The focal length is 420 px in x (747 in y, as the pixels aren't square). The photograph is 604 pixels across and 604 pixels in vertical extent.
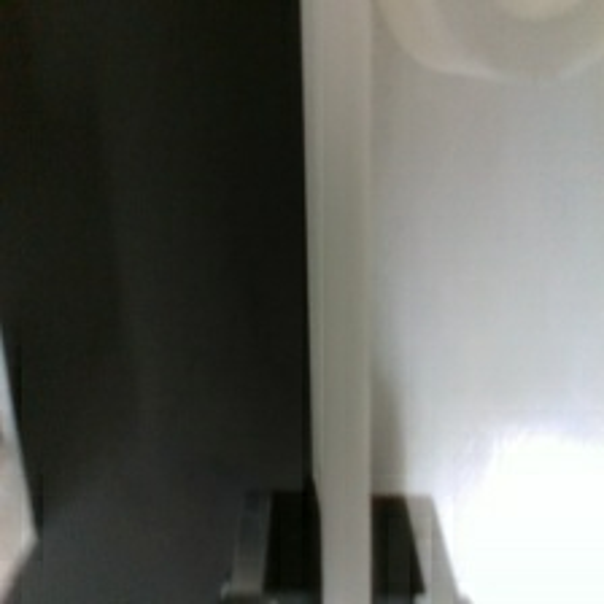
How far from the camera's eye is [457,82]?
0.124m

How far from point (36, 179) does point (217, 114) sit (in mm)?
58

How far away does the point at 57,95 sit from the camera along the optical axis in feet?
0.444

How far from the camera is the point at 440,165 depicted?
126 millimetres

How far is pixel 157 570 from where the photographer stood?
5.92 inches

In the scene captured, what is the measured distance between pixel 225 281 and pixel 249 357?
0.017m

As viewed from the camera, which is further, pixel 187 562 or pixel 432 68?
pixel 187 562

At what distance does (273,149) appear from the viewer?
0.142m

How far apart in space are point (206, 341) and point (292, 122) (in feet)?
0.167

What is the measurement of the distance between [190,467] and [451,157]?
4.07 inches

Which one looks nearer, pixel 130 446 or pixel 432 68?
pixel 432 68

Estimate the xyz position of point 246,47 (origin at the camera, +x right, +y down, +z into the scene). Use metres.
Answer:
(-0.019, -0.046, 0.139)

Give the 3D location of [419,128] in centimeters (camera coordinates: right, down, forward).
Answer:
(3.3, -2.8, 12.5)

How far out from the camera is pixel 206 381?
147mm

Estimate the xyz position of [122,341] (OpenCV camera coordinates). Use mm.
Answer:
(-62, 8, 143)

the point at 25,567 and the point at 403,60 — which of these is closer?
the point at 403,60

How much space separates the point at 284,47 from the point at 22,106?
8.3cm

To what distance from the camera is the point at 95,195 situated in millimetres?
139

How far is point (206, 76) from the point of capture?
5.45 inches

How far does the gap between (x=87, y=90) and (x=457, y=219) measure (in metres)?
0.117

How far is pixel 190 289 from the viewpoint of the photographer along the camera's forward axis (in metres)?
0.144
